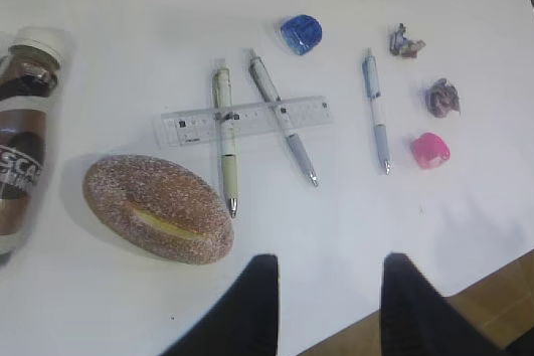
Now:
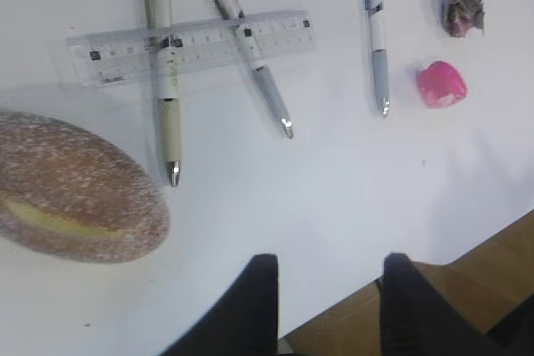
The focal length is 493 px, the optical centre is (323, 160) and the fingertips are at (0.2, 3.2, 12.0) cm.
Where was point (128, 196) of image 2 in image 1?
[210, 210]
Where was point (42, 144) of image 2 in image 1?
[159, 171]
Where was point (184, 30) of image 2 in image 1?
[240, 109]
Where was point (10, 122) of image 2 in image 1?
[137, 158]
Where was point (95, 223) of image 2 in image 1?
[189, 227]
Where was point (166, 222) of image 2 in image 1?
[232, 235]
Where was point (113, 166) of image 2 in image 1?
[201, 188]
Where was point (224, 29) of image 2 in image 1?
[267, 108]
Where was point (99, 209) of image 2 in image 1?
[193, 216]
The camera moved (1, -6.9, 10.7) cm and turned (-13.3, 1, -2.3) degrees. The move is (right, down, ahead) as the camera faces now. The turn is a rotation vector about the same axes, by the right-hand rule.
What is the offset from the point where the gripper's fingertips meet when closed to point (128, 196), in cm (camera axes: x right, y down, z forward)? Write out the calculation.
In image 1: (210, 210)
Lens distortion: small
Corrected for the turn = (210, 210) rotated by (13.3, -1, 2.3) degrees = (201, 90)
Parallax in y = 90 - 196 = -106 px
Pixels from centre = 90 - 160 = -70 px
Depth = (focal length · move down - pixels from centre · move ahead) / parallax = (493 · (-6.9) - (-70) · 10.7) / (-106) = (-3401.7 - (-749)) / (-106) = -2652.7 / (-106) = 25.0 cm
Right of the camera = (x - centre x) · depth / focal length = (128 - 323) · 25.0 / 493 = -9.9 cm
Down from the camera = (y - centre y) · depth / focal length = (196 - 160) · 25.0 / 493 = 1.8 cm
Offset = (right, down, depth) - fingertips = (-9.9, 1.8, 25.0) - (0.2, 3.2, 12.0) = (-10.1, -1.4, 13.0) cm
If I closed now, would that point be between the fingertips? no
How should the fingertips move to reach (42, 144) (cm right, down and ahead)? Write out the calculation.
In image 1: (159, 171)
Lens distortion: small
Corrected for the turn = (159, 171) rotated by (13.3, -1, 2.3) degrees = (147, 48)
Parallax in x = 147 - 42 = 105 px
Pixels from centre = 147 - 323 = -176 px
Depth = (focal length · move right - pixels from centre · move ahead) / parallax = (493 · 1 - (-176) · 10.7) / 105 = (493 - (-1883.2)) / 105 = 2376.2 / 105 = 22.6 cm
Right of the camera ≈ -12.7 cm
Down from the camera ≈ -0.7 cm
Offset = (right, down, depth) - fingertips = (-12.7, -0.7, 22.6) - (0.2, 3.2, 12.0) = (-12.9, -3.9, 10.6) cm
If I closed now, would that point be between the fingertips? no
